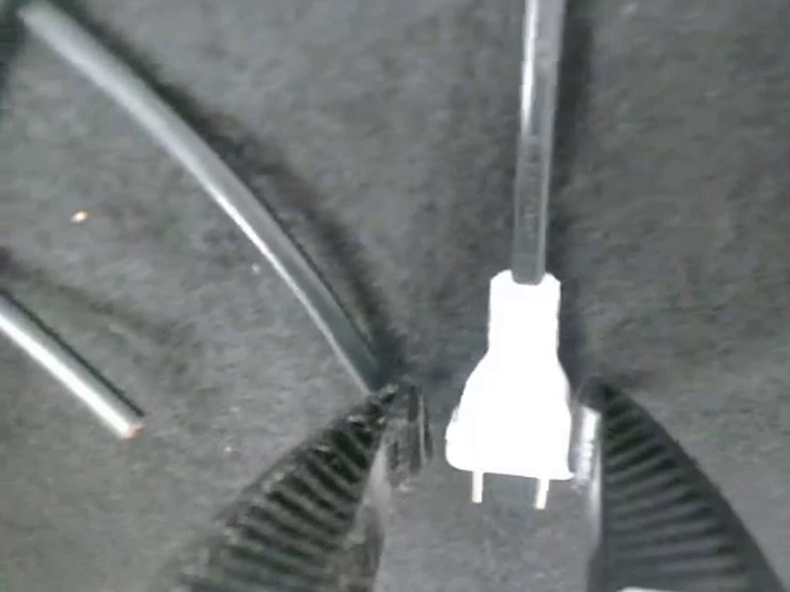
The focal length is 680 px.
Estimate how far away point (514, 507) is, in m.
0.143
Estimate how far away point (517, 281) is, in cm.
10.8
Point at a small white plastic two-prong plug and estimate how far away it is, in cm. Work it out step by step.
Position in the image: (512, 424)
Edge pixels: (509, 270), (509, 474)
Size in pixels = 474 − 270 = 204 px
Physical size ≈ 3.6 cm
Distance = focal length × physical size / size in pixels = 680 × 3.6 / 204 = 12.0 cm
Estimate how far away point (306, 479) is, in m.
0.099
